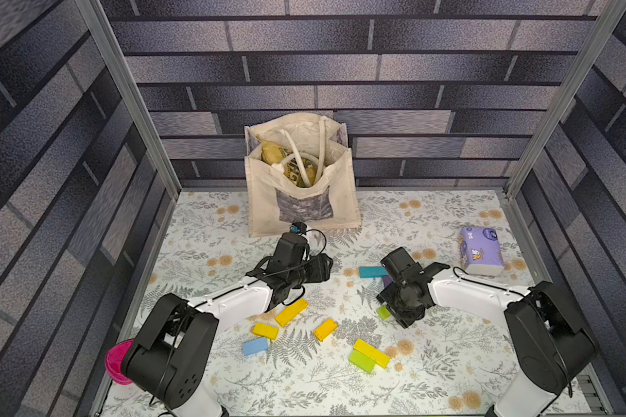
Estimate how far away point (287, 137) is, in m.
0.973
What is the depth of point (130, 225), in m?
1.004
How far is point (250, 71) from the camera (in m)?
0.951
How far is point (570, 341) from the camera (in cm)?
49.2
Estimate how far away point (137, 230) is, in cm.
104.7
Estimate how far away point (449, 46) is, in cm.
91.0
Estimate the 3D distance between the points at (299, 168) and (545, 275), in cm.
81.5
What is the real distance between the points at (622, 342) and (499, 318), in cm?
51.1
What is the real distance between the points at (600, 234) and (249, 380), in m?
0.927
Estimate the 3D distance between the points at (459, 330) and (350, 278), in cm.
31.6
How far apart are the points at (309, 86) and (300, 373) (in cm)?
75.5
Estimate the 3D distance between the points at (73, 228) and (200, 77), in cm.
49.6
